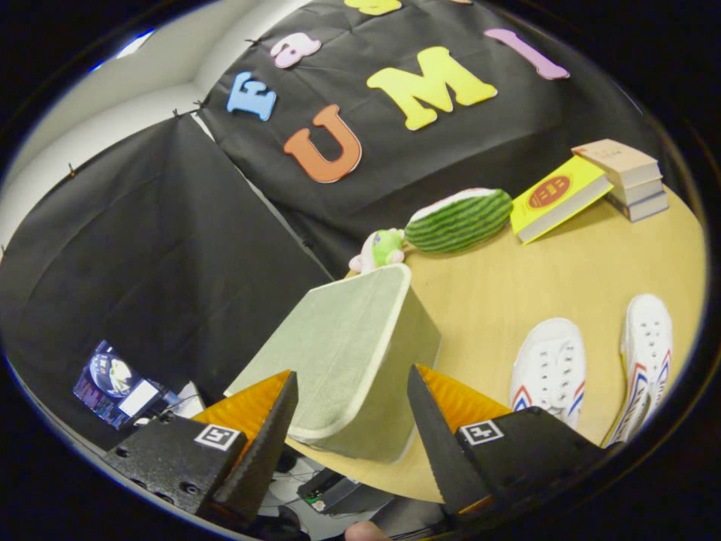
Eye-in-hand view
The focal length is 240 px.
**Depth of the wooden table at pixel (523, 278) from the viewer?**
37.8 cm

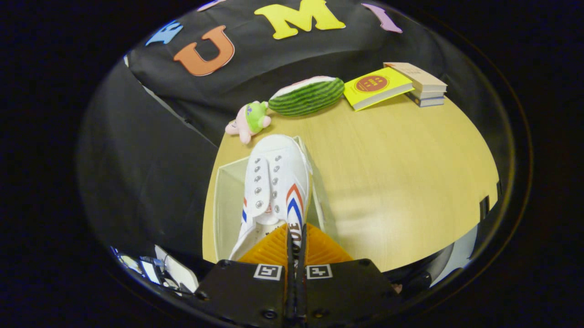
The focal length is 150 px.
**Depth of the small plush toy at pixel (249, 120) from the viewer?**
52.3 cm

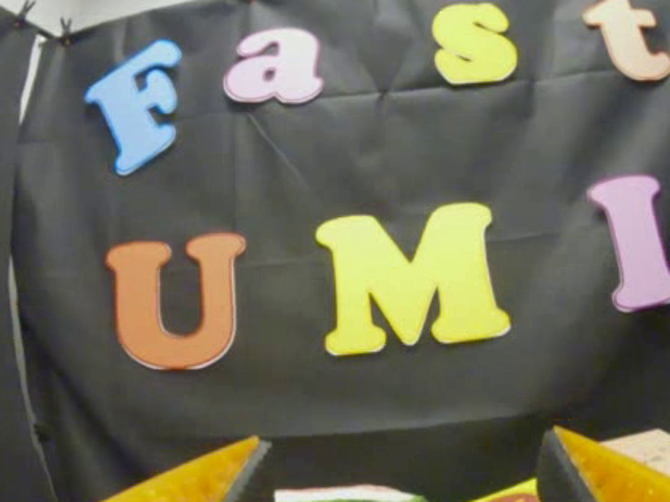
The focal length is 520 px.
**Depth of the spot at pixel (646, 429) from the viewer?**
82.8 cm

